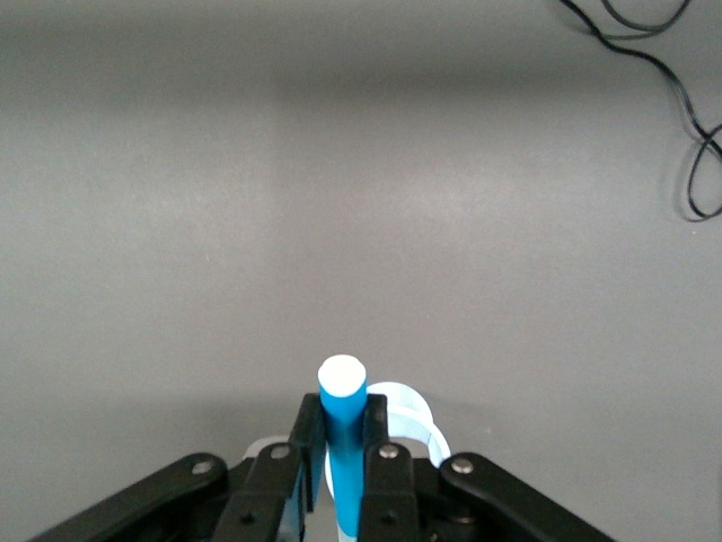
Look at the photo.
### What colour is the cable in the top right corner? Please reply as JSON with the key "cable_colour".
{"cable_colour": "black"}

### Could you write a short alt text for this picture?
A black gripper holds a bright blue cylindrical object with a white end above a plain grey surface, with a dark cable in the upper right corner.

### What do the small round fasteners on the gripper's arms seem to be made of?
Shiny metal

### What distance is the blue marker at pixel [341, 434] from the camera at?
~14.8 centimeters

### am i right that pixel [677, 404] is further from camera than pixel [202, 524]
Reply YES or NO.
YES

### What's the depth to pixel [37, 491]?
~41.4 centimeters

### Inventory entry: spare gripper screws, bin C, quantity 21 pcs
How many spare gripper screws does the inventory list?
The inventory lists 21 pcs of spare gripper screws.

